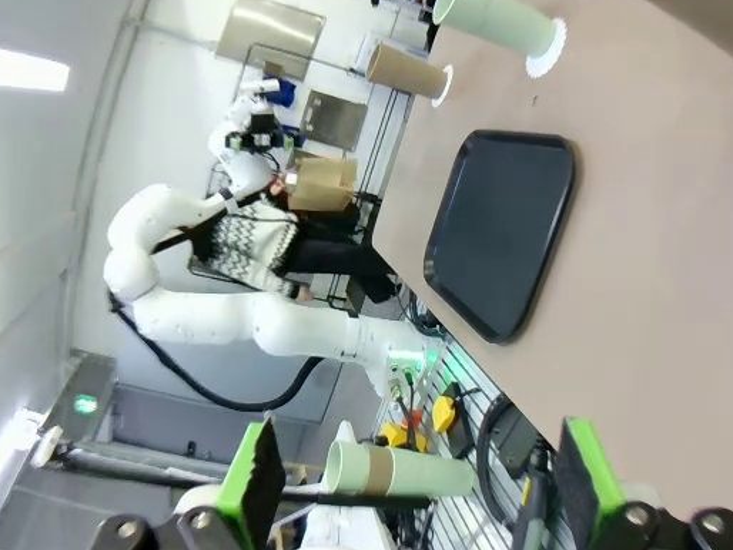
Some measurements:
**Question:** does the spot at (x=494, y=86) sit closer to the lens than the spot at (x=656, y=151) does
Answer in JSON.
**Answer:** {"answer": false}

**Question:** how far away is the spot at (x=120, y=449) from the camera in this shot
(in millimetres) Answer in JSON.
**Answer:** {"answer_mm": 4420}

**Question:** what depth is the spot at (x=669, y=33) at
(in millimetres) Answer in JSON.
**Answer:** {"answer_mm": 417}

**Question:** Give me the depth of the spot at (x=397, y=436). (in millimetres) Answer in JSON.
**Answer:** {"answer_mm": 1044}

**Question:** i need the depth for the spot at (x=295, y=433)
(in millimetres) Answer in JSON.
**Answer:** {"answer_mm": 4586}

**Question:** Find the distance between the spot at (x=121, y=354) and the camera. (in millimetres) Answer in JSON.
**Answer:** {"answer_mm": 4385}

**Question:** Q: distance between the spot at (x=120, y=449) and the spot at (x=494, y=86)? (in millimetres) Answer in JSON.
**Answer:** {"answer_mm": 4884}

